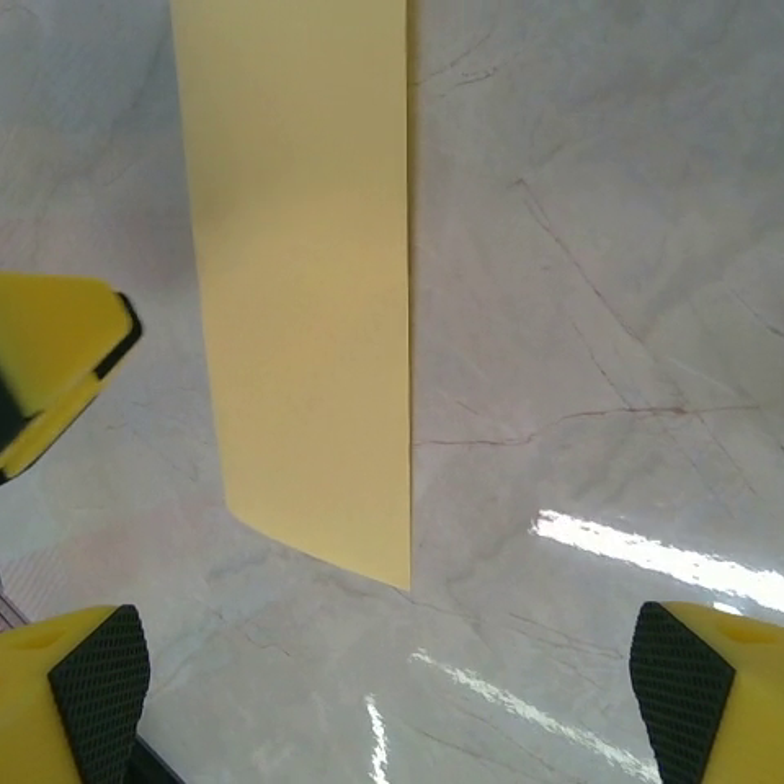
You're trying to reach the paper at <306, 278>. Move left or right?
left
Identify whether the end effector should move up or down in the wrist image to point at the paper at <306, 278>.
up
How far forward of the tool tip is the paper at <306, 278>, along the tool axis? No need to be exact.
roughly 0.12m
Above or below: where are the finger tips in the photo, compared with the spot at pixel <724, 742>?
above
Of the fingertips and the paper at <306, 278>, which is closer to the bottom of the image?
the fingertips
